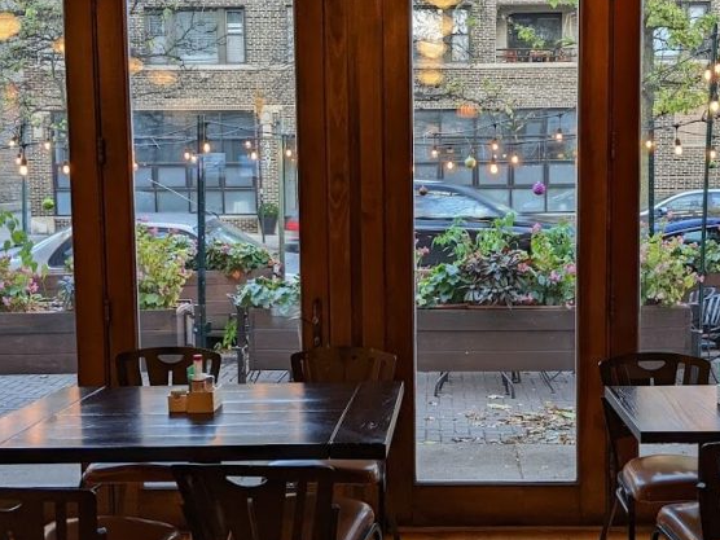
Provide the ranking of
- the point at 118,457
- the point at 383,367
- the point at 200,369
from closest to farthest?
the point at 118,457, the point at 200,369, the point at 383,367

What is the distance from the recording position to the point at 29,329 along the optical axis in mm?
4386

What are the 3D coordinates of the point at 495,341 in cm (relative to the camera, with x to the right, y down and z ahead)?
(61, 32, 423)

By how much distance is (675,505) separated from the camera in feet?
10.6

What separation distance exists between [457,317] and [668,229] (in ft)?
3.31

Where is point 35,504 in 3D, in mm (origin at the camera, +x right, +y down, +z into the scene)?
(-782, 566, 2358)

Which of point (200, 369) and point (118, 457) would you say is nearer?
point (118, 457)

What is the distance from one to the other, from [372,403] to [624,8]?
6.59 feet

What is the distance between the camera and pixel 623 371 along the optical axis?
12.4 ft

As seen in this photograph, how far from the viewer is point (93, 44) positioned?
4.10 m

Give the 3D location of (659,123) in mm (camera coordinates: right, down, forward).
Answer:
(1298, -633, 4018)

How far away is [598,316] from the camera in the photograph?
408 centimetres

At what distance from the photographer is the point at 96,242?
13.7 ft

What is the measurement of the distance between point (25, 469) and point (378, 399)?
6.32 feet

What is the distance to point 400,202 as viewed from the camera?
13.4 feet

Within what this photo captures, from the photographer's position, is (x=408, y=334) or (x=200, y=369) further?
(x=408, y=334)

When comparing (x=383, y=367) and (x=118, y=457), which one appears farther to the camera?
(x=383, y=367)

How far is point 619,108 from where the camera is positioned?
398 centimetres

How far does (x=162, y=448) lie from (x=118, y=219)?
160 cm

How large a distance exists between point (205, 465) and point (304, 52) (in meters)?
1.98

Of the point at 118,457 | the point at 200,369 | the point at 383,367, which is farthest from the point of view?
the point at 383,367

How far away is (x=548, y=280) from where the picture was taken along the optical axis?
13.7ft

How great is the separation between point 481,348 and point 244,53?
65.7 inches
